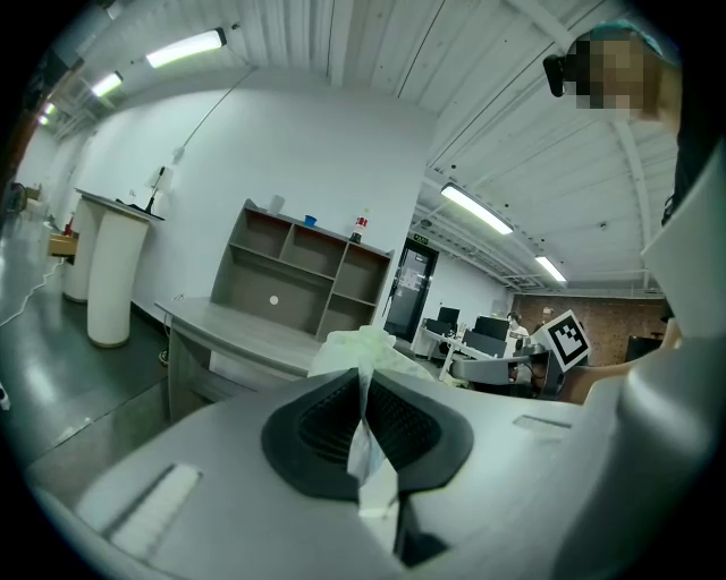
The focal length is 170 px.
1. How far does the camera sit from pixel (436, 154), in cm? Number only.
172.7
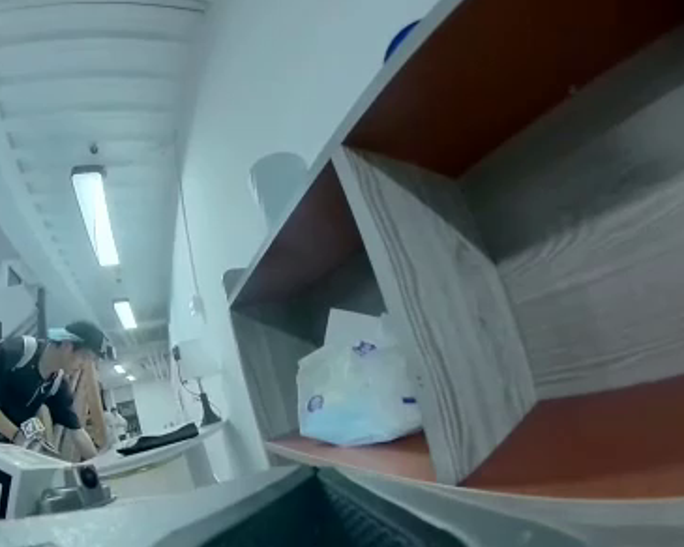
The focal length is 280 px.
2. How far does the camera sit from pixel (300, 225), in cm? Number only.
25.0
